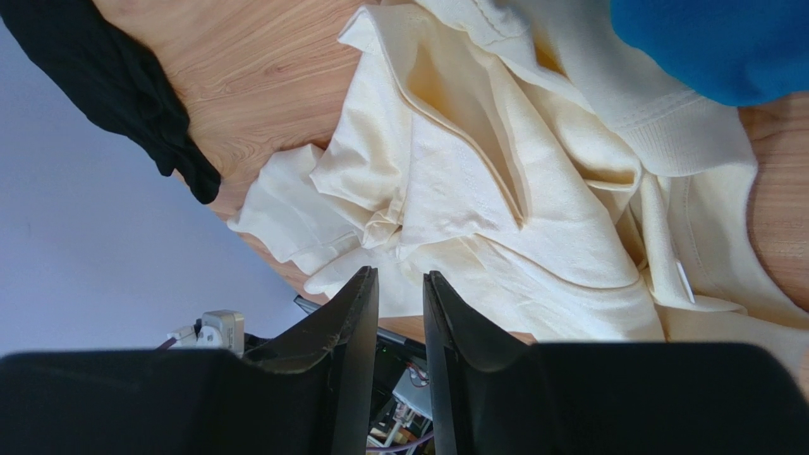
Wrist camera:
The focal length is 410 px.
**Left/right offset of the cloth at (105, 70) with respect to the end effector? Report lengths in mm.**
306 mm left

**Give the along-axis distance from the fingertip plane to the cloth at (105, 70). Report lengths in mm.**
310 mm

